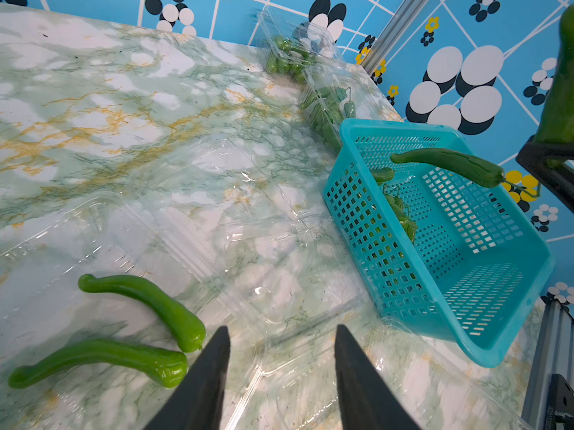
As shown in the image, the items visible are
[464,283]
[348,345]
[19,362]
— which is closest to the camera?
[348,345]

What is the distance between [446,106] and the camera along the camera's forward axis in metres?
0.653

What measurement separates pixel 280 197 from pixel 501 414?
0.399m

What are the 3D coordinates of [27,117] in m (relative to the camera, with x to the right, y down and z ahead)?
(-0.253, -0.089, 0.220)

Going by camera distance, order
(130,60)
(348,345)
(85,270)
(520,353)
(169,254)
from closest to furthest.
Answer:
(348,345)
(85,270)
(169,254)
(130,60)
(520,353)

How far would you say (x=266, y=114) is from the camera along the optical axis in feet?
1.303

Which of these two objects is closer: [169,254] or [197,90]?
[169,254]

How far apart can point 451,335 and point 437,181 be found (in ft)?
1.213

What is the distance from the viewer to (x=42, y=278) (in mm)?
180

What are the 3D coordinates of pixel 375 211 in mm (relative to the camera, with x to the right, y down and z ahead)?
(97, -4, 269)

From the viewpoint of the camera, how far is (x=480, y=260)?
454 millimetres

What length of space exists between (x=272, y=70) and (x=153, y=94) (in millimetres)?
240

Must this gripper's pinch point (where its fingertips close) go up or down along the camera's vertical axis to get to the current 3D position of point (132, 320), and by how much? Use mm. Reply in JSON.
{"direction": "down", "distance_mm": 35}

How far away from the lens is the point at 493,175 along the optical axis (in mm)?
224

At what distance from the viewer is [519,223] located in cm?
42.7

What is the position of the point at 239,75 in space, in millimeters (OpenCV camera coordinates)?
(-85, -232, 412)

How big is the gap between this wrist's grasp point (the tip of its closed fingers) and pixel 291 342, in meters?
0.171

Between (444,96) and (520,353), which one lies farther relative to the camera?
(444,96)

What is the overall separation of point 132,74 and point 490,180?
0.423 meters

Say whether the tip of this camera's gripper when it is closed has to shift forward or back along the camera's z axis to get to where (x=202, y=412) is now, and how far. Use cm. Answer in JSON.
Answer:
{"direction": "back", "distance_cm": 2.9}

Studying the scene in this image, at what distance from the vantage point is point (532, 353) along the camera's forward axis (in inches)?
17.46

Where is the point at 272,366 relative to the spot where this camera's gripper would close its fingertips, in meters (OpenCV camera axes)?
(-0.010, 0.087, 0.135)

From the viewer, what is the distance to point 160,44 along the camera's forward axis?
0.353 meters

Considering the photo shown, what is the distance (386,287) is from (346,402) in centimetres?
22.7

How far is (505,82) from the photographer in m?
0.556

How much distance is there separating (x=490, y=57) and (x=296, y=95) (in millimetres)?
481

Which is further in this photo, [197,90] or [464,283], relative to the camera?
[464,283]
